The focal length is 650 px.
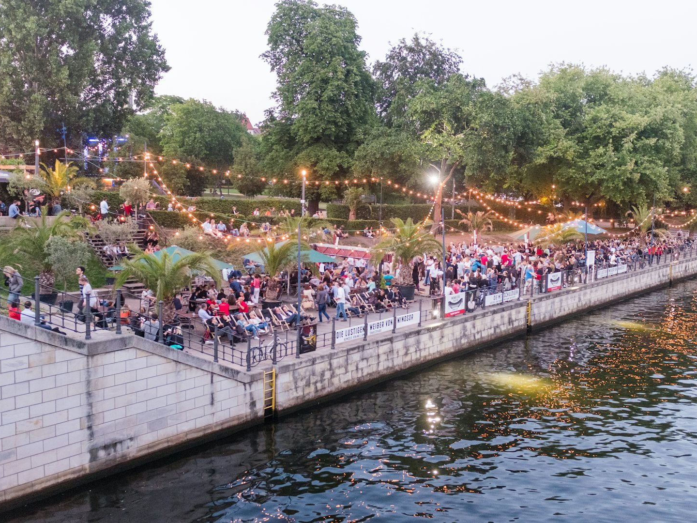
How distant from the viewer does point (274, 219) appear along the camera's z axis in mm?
38462

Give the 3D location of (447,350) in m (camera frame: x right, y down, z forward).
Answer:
(3.62, 3.25, 23.47)

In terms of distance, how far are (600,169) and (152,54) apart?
33.9 meters

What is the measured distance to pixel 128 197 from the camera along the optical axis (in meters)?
30.2

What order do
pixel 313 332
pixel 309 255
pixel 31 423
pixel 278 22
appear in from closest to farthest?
pixel 31 423 < pixel 313 332 < pixel 309 255 < pixel 278 22

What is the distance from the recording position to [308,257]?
2499 centimetres

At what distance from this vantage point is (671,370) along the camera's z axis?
75.4ft

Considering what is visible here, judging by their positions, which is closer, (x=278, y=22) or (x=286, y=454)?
(x=286, y=454)

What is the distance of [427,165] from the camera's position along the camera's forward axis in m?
47.1

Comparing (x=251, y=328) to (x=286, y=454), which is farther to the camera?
(x=251, y=328)

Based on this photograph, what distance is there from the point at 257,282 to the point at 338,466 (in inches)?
365

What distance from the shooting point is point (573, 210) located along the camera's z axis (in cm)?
5857

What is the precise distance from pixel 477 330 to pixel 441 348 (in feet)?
8.40

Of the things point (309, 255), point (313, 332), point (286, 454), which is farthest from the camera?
point (309, 255)

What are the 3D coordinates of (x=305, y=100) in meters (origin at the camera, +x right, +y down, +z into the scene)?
(-3.03, -11.40, 45.88)

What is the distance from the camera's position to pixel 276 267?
2399 centimetres

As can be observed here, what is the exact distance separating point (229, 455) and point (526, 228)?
34752 mm

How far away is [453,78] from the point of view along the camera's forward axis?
44.7m

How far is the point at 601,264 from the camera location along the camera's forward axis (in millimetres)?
35895

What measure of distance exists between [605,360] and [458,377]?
6.53 meters

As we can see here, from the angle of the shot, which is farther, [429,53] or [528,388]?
[429,53]

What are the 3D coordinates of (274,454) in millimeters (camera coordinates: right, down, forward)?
(-1748, 4572, 15358)

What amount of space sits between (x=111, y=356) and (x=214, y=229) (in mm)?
19586
